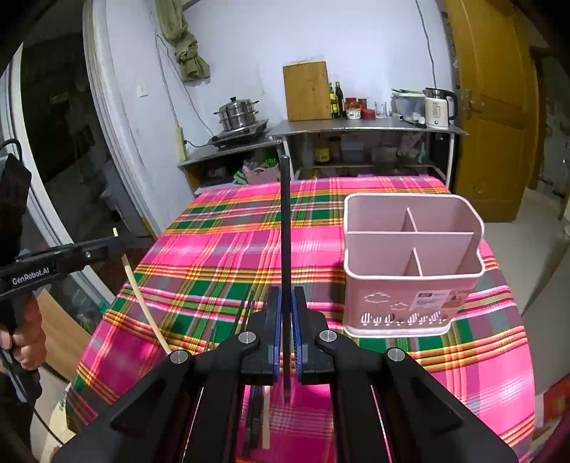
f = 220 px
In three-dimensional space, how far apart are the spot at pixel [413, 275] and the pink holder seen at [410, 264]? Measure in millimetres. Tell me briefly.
Roughly 16 mm.
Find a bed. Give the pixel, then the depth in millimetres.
There isn't a bed in this view.
